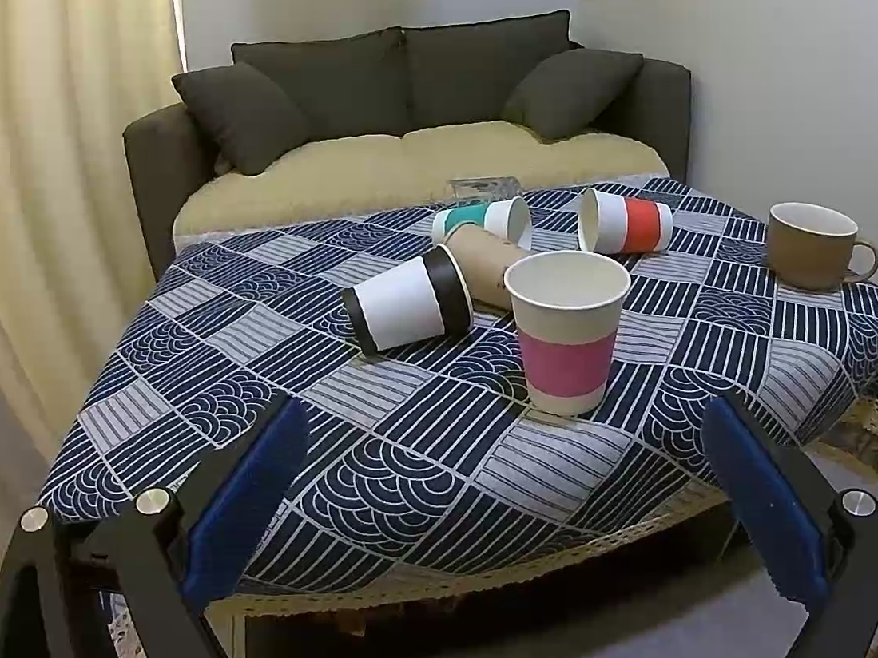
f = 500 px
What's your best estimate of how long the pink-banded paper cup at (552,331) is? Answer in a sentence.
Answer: The object referred to as the pink-banded paper cup at (552,331) is roughly 105 mm long.
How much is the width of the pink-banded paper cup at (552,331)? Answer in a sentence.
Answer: The estimated width of the pink-banded paper cup at (552,331) is 61 mm.
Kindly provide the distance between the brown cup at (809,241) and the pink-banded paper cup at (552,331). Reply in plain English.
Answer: Straight-line distance, the brown cup at (809,241) to the pink-banded paper cup at (552,331): 302 mm.
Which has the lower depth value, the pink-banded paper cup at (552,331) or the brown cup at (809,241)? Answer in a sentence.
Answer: Between the pink-banded paper cup at (552,331) and the brown cup at (809,241), the one that comes first in depth is the pink-banded paper cup.
